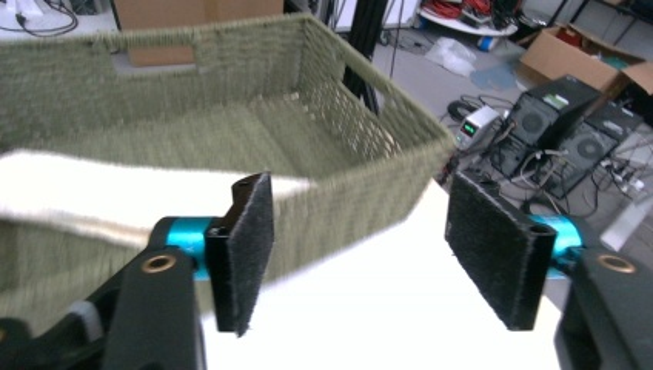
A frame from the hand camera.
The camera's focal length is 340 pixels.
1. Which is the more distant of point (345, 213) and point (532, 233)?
point (345, 213)
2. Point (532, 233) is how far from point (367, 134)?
32.7cm
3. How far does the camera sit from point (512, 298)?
7.4cm
